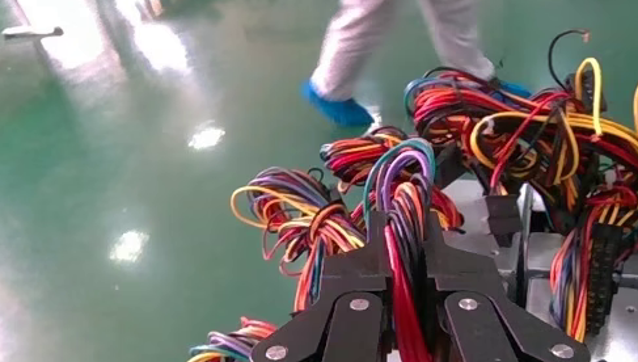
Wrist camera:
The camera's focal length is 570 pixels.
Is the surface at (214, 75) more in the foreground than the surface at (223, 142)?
no
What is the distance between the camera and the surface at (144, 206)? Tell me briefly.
It's roughly 2.26 m from the lens.
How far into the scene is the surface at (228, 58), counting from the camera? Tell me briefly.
3.19 m.
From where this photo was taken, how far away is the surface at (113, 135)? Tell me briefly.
2.77 m from the camera.
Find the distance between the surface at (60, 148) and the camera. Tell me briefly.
2.79 m, roughly.
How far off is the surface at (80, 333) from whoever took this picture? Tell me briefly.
The surface at (80, 333) sits about 1.80 m away.
